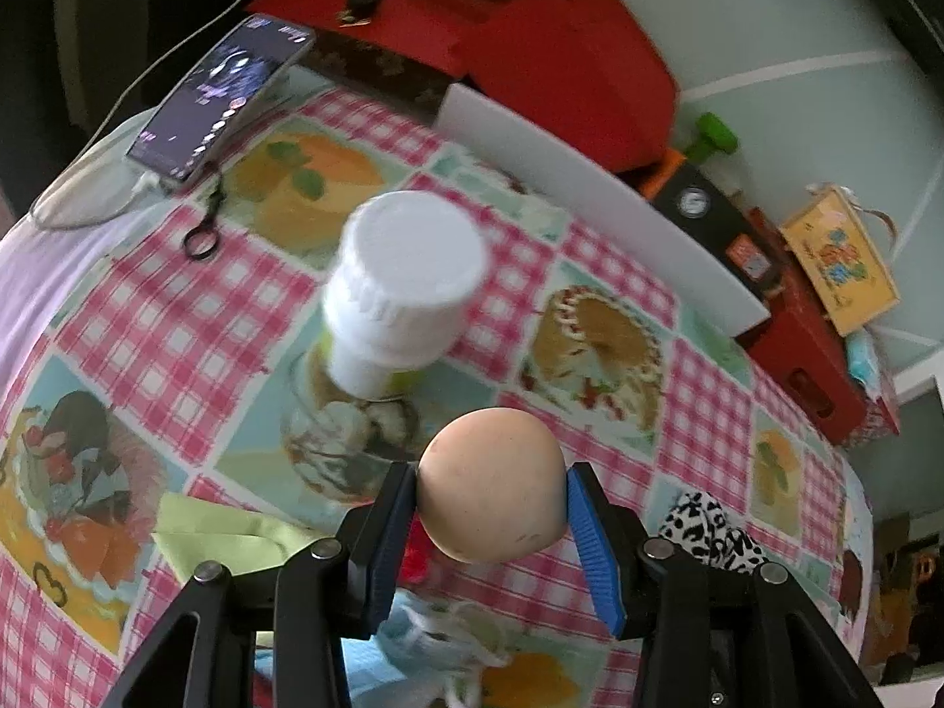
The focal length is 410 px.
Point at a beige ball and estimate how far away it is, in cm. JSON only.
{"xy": [490, 494], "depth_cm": 11.0}
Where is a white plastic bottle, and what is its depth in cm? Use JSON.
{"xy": [414, 260], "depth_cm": 12.3}
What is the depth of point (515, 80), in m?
0.291
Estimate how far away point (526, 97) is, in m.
0.300
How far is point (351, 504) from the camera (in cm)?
17.7
